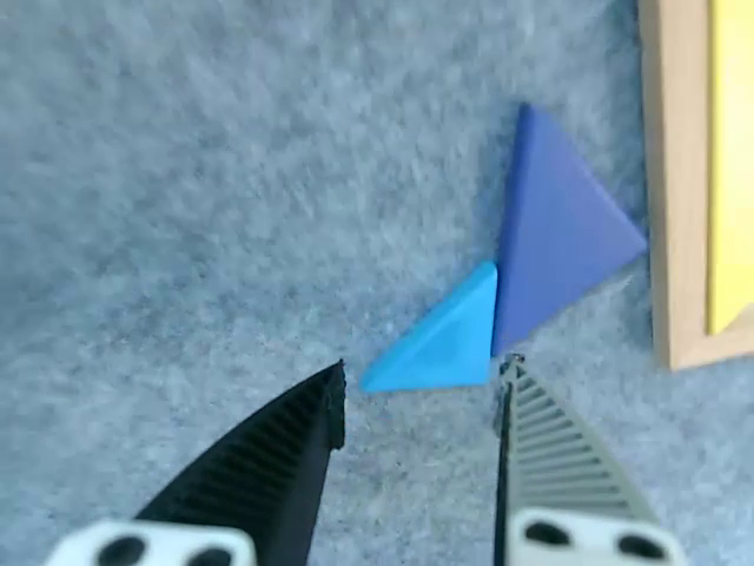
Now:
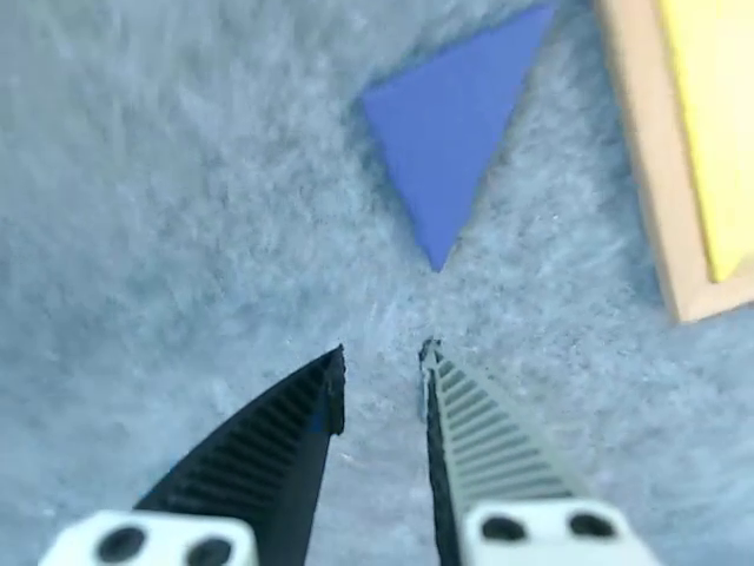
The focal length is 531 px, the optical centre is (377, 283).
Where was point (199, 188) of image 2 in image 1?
[191, 162]
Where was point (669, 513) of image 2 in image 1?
hidden
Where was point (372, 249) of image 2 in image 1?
[374, 253]
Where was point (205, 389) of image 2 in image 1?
[162, 380]
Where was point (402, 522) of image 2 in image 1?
[348, 534]
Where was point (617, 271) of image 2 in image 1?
[615, 310]
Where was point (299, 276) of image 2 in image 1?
[289, 271]
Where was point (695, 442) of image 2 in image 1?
[653, 482]
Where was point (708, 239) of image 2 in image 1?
[715, 294]
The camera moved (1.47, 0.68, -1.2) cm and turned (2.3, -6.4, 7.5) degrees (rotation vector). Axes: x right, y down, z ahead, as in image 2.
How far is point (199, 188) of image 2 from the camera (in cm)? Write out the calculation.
Match in image 1: (191, 162)
Lens distortion: small
With the camera's turn undone = (191, 162) rotated by (-2.3, 6.4, -7.5) degrees = (244, 208)
Parallax in x = 244 - 199 = 45 px
Pixels from centre = 244 - 377 = -133 px
Depth = (focal length * move right - pixels from centre * move ahead) / parallax = (531 * 1.47 - (-133) * (-1.2)) / 45 = (780.57 - 159.6) / 45 = 620.97 / 45 = 13.8 cm
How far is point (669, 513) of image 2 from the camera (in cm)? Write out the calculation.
Match in image 1: hidden, so can't triangulate
Depth by eye ≈ 19.1 cm
